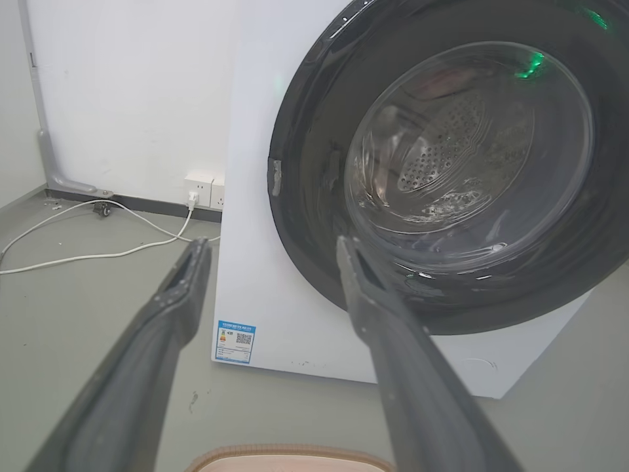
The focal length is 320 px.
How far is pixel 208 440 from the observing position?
1.780ft

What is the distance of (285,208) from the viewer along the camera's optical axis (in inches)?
16.66

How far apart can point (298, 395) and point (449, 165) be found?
512 millimetres

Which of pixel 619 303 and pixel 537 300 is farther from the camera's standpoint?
pixel 619 303

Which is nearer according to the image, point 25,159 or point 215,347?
point 215,347

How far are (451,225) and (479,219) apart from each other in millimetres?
42

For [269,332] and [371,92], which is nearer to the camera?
[371,92]

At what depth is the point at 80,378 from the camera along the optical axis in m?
0.56

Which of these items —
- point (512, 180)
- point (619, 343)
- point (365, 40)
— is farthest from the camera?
point (619, 343)

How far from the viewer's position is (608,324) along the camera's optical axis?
1059 millimetres

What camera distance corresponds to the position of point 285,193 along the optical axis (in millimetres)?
410

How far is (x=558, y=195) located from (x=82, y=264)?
1064 millimetres

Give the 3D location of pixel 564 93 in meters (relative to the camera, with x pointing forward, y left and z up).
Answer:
(0.383, -0.289, 0.165)

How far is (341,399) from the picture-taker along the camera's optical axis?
2.191 ft

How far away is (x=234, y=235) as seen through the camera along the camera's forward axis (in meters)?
0.48

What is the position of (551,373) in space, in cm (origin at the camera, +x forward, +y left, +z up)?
(84.2, -58.7, -34.1)

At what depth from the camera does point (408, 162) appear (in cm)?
46.0

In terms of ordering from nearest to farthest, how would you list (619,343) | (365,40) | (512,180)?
(365,40), (512,180), (619,343)

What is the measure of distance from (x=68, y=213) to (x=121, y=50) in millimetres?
581

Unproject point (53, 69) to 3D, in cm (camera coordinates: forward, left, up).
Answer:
(85.4, 78.3, 50.3)

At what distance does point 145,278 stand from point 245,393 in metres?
0.44

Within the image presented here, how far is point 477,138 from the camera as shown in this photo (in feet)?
1.46

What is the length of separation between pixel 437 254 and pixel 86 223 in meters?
1.07
